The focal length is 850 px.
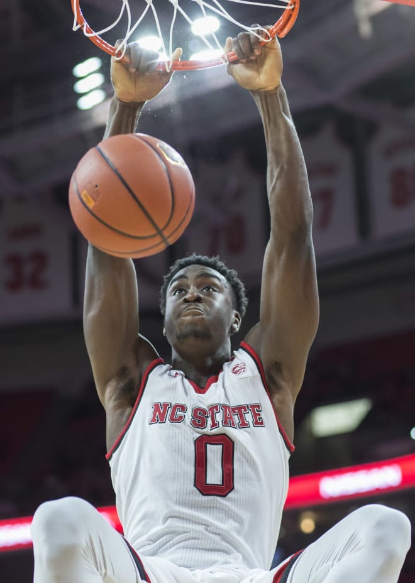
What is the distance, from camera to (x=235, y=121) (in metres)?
9.70

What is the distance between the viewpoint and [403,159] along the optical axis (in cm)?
1057

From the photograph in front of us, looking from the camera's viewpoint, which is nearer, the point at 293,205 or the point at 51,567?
the point at 51,567

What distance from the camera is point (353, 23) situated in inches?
376

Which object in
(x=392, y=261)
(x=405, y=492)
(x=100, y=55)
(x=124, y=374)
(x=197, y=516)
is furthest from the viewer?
(x=392, y=261)

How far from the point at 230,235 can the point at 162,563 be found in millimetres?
8931

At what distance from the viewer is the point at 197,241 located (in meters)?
11.5

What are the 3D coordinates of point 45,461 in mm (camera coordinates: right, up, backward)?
(-2155, -2264, -11328)

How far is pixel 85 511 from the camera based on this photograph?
2.32 meters

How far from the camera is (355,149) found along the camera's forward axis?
11.0 m

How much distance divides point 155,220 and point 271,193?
2.32 ft

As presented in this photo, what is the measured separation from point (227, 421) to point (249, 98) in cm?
627

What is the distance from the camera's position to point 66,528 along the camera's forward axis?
2.26 m

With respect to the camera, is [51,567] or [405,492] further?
[405,492]

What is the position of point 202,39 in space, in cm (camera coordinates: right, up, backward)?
(-3, 119, -400)

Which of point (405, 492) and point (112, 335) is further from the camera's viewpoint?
point (405, 492)

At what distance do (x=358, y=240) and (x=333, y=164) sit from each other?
1.05 meters

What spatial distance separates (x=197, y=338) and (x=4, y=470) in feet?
28.6

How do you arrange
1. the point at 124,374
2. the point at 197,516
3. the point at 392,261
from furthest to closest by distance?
1. the point at 392,261
2. the point at 124,374
3. the point at 197,516

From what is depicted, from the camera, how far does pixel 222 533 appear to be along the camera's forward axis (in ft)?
9.36

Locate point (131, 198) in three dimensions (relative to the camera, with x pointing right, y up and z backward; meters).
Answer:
(-0.27, 0.33, -2.97)

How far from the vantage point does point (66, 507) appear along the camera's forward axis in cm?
231

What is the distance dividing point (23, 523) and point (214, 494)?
246 inches
